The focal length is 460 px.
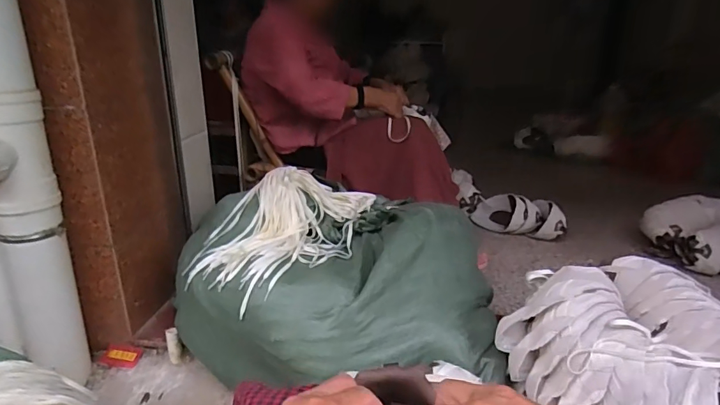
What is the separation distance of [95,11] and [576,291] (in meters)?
1.092

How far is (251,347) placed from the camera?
2.736 ft

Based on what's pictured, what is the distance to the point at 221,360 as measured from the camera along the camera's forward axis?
0.924 meters

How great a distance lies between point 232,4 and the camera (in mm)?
1981

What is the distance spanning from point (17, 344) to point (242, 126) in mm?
804

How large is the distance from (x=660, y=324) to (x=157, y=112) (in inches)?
46.14

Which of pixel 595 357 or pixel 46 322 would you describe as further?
pixel 46 322

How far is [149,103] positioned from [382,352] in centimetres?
82.1

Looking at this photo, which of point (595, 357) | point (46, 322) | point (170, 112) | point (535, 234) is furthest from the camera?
point (535, 234)

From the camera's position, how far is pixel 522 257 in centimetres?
145.2

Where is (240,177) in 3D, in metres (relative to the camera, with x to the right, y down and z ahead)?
(-0.387, -0.080, 1.476)

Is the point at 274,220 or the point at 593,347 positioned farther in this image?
the point at 274,220

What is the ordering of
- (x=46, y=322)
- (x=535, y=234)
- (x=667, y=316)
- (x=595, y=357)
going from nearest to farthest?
(x=595, y=357) → (x=667, y=316) → (x=46, y=322) → (x=535, y=234)

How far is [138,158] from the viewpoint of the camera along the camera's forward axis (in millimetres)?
1106

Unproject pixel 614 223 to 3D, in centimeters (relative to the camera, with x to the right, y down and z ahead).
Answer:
(88.9, 7.2, 159.4)

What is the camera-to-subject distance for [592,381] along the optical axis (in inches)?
26.86

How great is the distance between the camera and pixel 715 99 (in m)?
2.099

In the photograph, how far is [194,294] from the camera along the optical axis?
89.9 centimetres

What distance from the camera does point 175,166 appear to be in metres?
1.183

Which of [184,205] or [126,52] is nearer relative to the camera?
[126,52]

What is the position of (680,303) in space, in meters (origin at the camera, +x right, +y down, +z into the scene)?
(0.531, 0.167, 0.756)

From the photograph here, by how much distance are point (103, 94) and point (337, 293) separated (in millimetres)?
625

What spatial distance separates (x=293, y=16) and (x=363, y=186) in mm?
530
